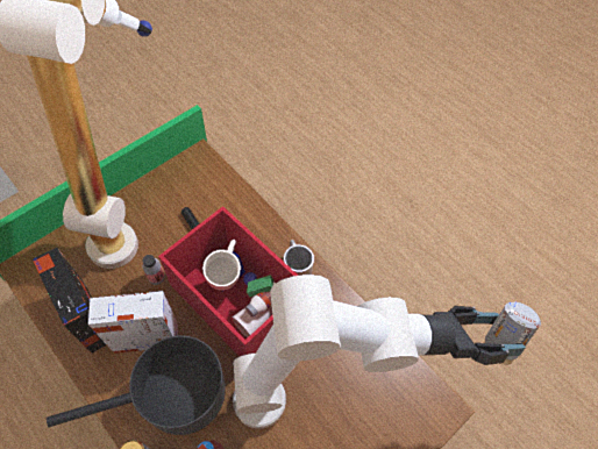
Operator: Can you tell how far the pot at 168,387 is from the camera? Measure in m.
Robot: 1.25
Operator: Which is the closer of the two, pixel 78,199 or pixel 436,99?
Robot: pixel 78,199
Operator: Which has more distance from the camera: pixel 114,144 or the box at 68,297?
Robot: pixel 114,144
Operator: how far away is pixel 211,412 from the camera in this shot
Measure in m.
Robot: 1.15
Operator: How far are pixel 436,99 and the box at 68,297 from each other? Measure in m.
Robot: 2.15
